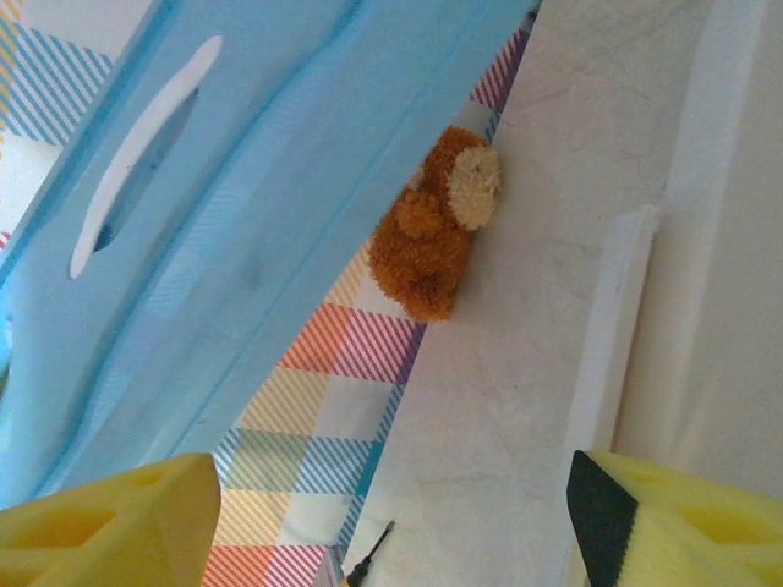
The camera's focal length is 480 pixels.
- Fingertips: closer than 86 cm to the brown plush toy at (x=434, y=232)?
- yes
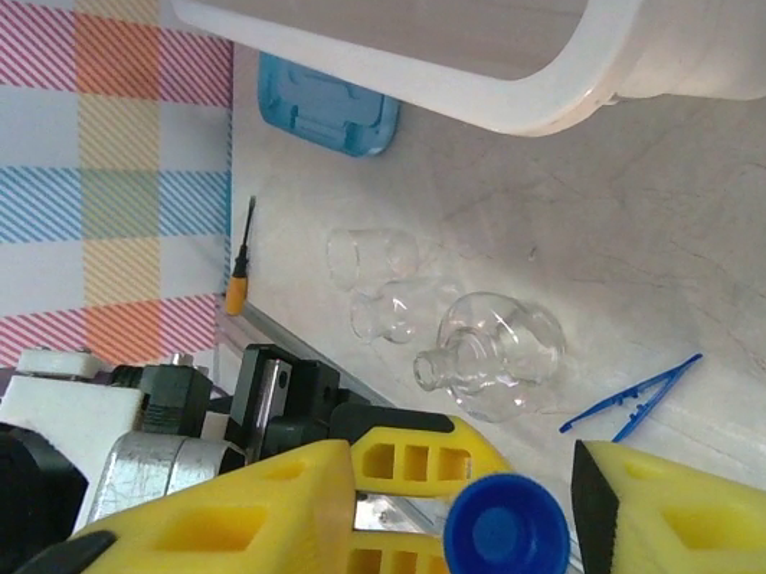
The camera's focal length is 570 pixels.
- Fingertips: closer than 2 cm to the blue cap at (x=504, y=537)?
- no
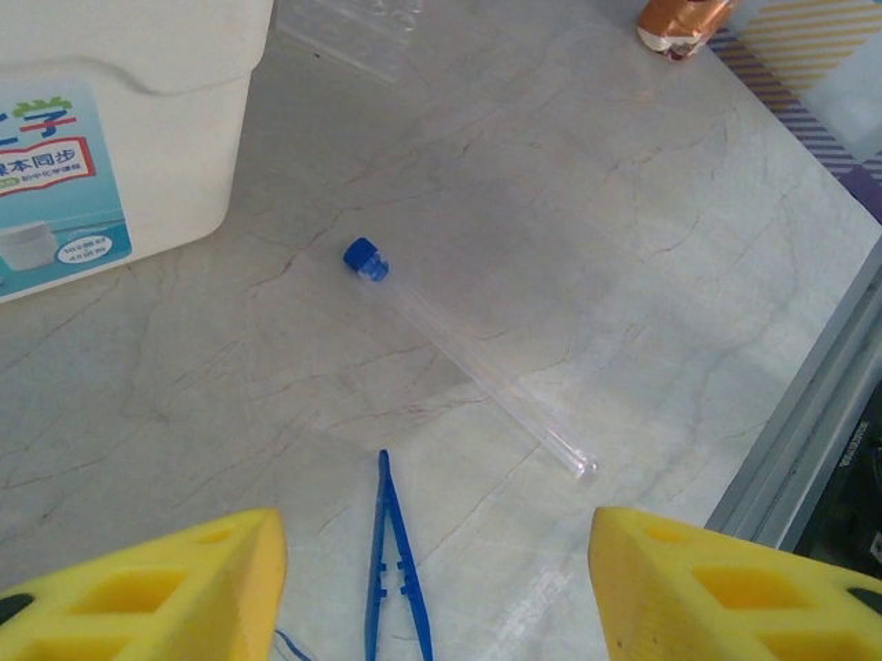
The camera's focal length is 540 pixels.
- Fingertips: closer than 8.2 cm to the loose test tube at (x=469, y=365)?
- no
